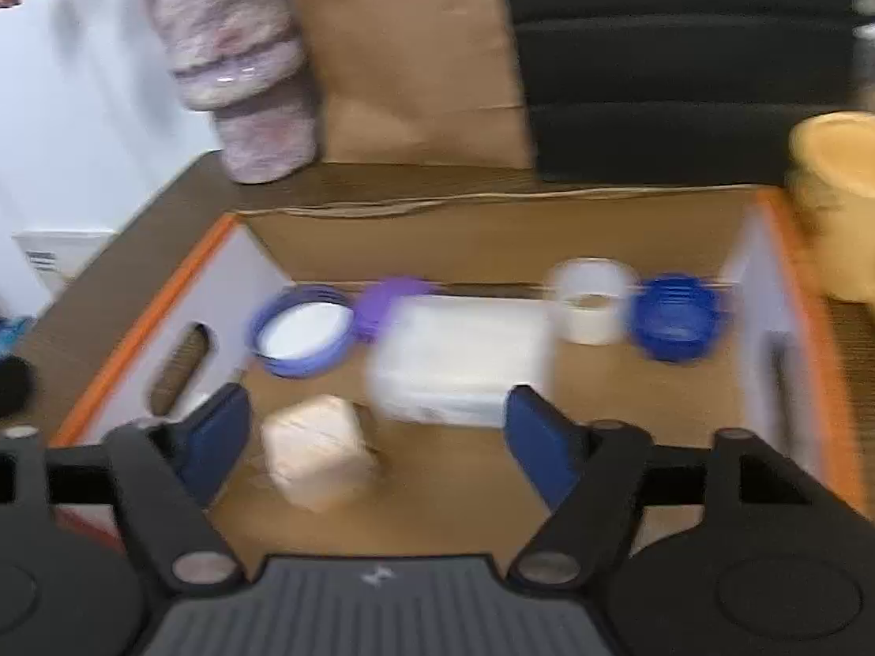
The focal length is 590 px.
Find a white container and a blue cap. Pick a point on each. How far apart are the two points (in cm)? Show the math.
White container: at (446, 362), depth ≈ 27.7 cm
Blue cap: at (678, 316), depth ≈ 27.5 cm
Difference in the image plane ≈ 12.4 cm
Depth difference = 27.7 - 27.5 = 0.2 cm
Straight-line distance = √(difference in the image plane² + depth difference²) = √(12.4² + 0.2²) = 12.4 cm
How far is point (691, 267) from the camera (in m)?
0.300
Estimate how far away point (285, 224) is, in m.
0.384
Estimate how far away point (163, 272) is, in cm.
50.4
